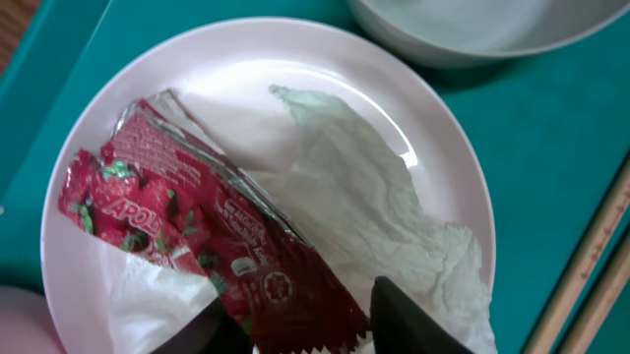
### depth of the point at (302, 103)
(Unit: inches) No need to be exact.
about 6 inches

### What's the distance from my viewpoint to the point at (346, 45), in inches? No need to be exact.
about 5 inches

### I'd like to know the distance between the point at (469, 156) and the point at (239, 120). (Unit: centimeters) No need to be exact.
about 10 centimeters

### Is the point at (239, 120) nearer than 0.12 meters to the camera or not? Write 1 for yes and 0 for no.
0

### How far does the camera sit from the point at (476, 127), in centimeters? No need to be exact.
about 15 centimeters

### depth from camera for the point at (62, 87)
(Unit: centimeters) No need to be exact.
about 16 centimeters

